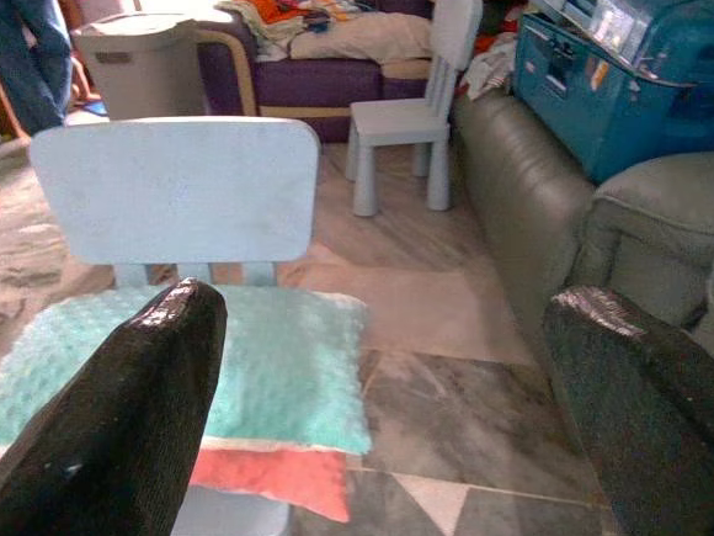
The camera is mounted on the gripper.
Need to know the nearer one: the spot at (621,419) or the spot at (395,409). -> The spot at (621,419) sits closer.
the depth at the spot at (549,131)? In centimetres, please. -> Approximately 105.6 centimetres.
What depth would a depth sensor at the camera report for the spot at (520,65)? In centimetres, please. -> Estimated at 119.9 centimetres.
